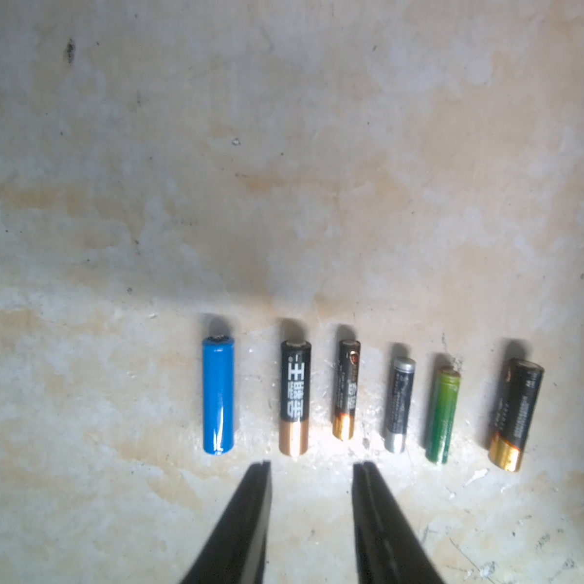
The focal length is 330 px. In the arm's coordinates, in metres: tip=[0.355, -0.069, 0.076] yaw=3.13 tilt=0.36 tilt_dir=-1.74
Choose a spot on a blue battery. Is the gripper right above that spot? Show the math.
Blue battery: pixel (216, 345)
Going straight down, the gripper lands at: (314, 388)
Error right in the picture ≈ -0.041 m
Error up in the picture ≈ 0.025 m
Picture right, in the arm's axes = (cos(yaw), sin(yaw)) = (cos(3.13), sin(3.13)) = (-1.000, 0.012)
Picture up, in the arm's axes = (-sin(yaw), cos(yaw)) = (-0.012, -1.000)
Move = error right × picture right + error up × picture up = -0.041 × (-1.000, 0.012) + 0.025 × (-0.012, -1.000) = (0.041, -0.025) m
Target = tip + move = (0.355, -0.069) + (0.041, -0.025) = (0.396, -0.094) m
Length of the move = √(0.041² + (-0.025)²) = 0.048 m
Lined up (within 0.02 m)? 0.048 ≥ 0.02, so no
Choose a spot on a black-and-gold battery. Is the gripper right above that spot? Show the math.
Black-and-gold battery: pixel (294, 351)
Going straight down, the gripper lands at: (314, 388)
Error right in the picture ≈ -0.008 m
Error up in the picture ≈ 0.021 m
Picture right, in the arm's axes = (cos(yaw), sin(yaw)) = (cos(3.13), sin(3.13)) = (-1.000, 0.012)
Picture up, in the arm's axes = (-sin(yaw), cos(yaw)) = (-0.012, -1.000)
Move = error right × picture right + error up × picture up = -0.008 × (-1.000, 0.012) + 0.021 × (-0.012, -1.000) = (0.008, -0.021) m
Target = tip + move = (0.355, -0.069) + (0.008, -0.021) = (0.363, -0.090) m
Length of the move = √(0.008² + (-0.021)²) = 0.022 m
Lined up (within 0.02 m)? 0.022 ≥ 0.02, so no
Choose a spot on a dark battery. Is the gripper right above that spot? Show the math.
Dark battery: pixel (349, 347)
Going straight down, the gripper lands at: (314, 388)
Error right in the picture ≈ 0.016 m
Error up in the picture ≈ 0.021 m
Picture right, in the arm's axes = (cos(yaw), sin(yaw)) = (cos(3.13), sin(3.13)) = (-1.000, 0.012)
Picture up, in the arm's axes = (-sin(yaw), cos(yaw)) = (-0.012, -1.000)
Move = error right × picture right + error up × picture up = 0.016 × (-1.000, 0.012) + 0.021 × (-0.012, -1.000) = (-0.016, -0.021) m
Target = tip + move = (0.355, -0.069) + (-0.016, -0.021) = (0.339, -0.090) m
Length of the move = √((-0.016)² + (-0.021)²) = 0.026 m
Lined up (within 0.02 m)? 0.026 ≥ 0.02, so no
